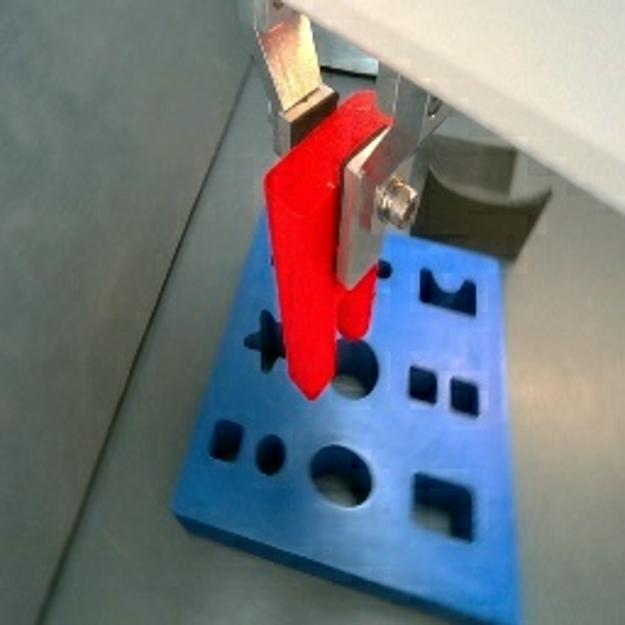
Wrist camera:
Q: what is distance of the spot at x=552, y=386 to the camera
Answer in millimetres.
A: Its depth is about 357 millimetres.
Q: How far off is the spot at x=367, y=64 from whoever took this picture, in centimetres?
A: 57.5 centimetres, roughly.
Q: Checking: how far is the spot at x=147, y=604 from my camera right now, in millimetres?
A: It's 273 millimetres away.
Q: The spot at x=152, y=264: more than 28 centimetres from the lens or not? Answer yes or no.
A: yes
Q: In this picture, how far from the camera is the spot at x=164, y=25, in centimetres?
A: Somewhere near 44.8 centimetres.
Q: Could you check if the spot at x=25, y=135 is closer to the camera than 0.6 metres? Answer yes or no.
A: yes
